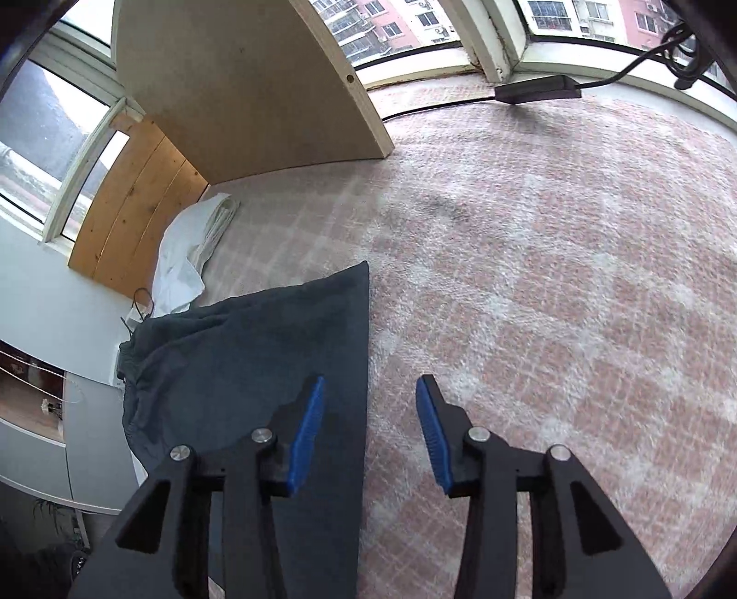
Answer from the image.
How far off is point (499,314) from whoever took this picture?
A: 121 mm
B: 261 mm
A
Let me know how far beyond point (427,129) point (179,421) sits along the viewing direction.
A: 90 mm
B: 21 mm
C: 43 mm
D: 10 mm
C
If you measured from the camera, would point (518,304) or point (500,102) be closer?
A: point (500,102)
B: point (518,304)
B
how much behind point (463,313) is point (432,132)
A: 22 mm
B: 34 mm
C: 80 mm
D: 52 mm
D
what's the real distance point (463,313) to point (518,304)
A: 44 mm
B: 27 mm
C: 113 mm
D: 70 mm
B
